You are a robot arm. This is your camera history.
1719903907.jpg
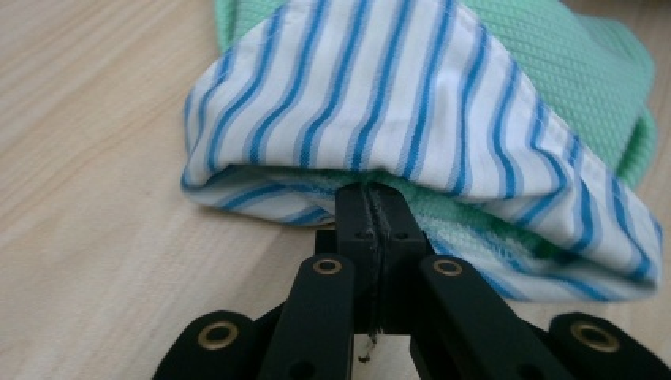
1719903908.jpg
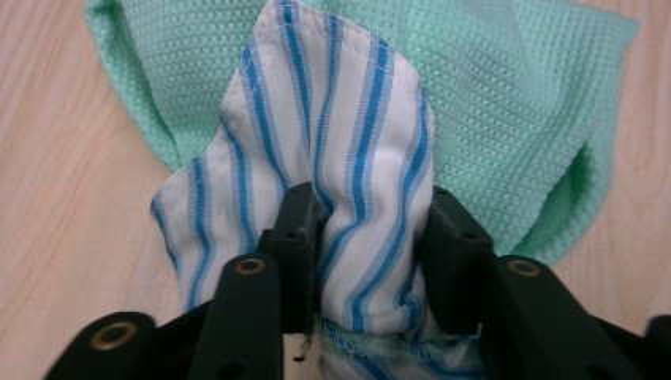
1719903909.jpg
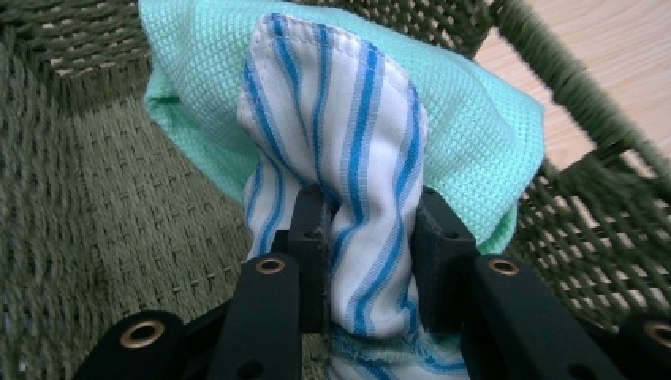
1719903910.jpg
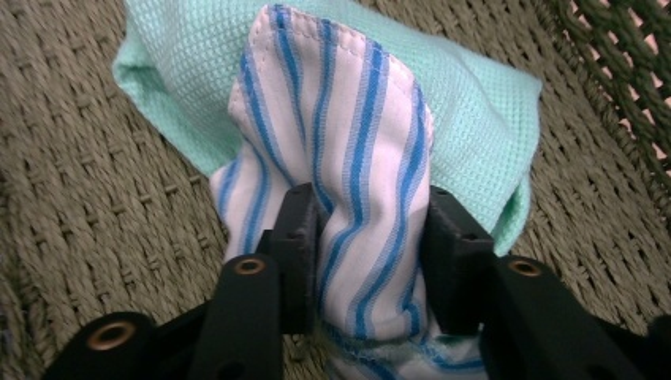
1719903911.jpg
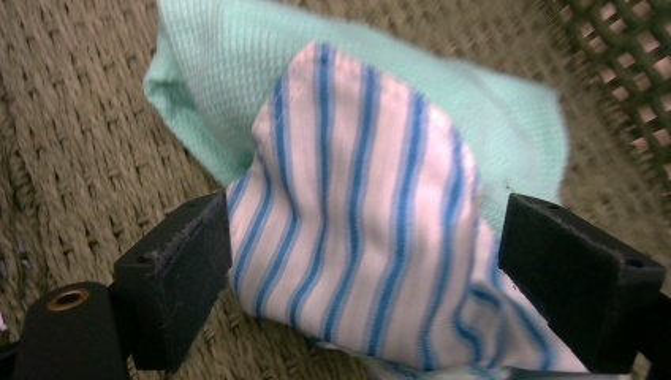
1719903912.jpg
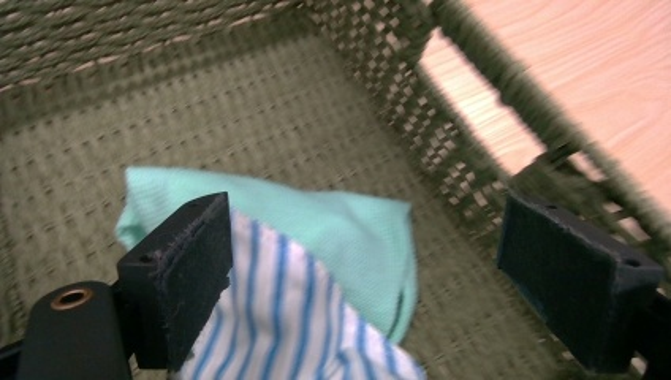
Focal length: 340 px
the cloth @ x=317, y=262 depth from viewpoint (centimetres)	15.4
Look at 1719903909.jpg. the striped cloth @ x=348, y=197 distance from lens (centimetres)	8.4
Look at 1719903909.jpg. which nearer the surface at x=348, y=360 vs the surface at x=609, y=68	surface at x=348, y=360
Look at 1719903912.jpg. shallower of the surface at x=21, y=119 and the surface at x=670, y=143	surface at x=21, y=119
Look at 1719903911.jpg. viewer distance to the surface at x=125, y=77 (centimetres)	15.4
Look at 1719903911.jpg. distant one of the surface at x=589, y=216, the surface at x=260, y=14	surface at x=589, y=216
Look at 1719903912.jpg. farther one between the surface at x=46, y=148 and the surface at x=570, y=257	surface at x=46, y=148
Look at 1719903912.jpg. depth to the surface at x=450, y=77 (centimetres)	28.8
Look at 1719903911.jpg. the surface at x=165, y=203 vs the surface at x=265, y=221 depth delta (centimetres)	4.6
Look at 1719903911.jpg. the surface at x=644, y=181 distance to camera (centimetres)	15.4
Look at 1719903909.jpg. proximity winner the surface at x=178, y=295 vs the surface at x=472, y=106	surface at x=472, y=106
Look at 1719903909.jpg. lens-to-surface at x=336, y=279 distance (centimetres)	8.4
